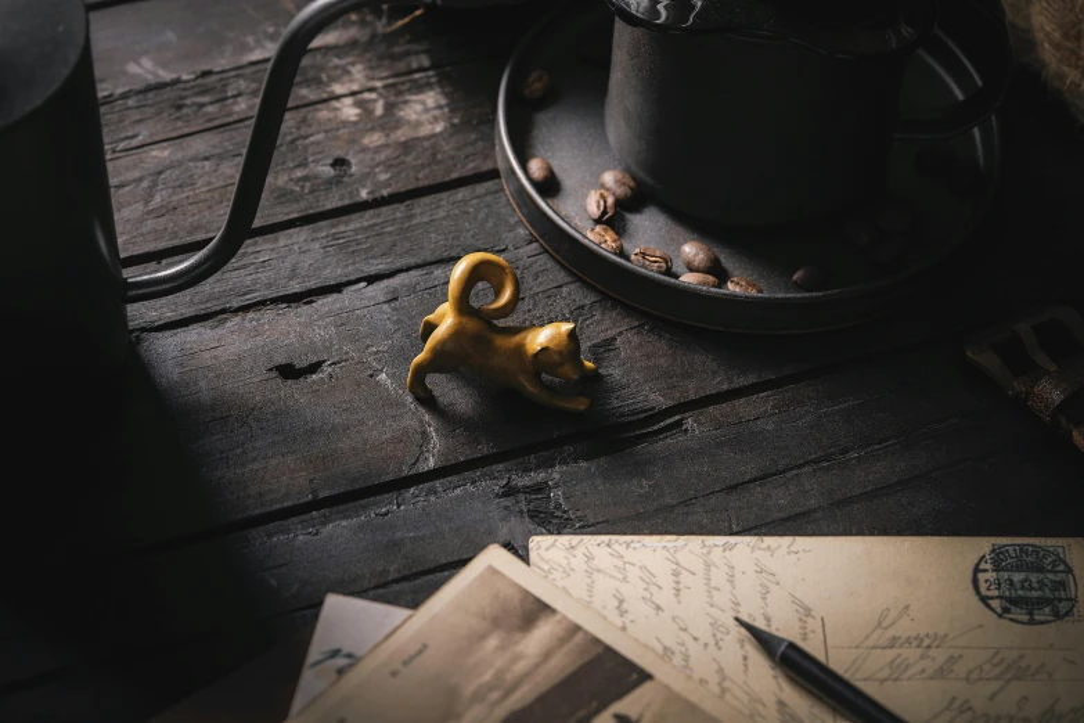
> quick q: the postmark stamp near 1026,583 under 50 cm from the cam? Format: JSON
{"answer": true}
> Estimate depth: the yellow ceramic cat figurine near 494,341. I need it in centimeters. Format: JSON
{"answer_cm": 44.3}
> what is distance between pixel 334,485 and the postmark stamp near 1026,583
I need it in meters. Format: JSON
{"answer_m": 0.183}
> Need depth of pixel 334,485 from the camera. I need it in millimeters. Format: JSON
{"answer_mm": 442}
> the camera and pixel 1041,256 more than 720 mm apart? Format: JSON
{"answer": false}
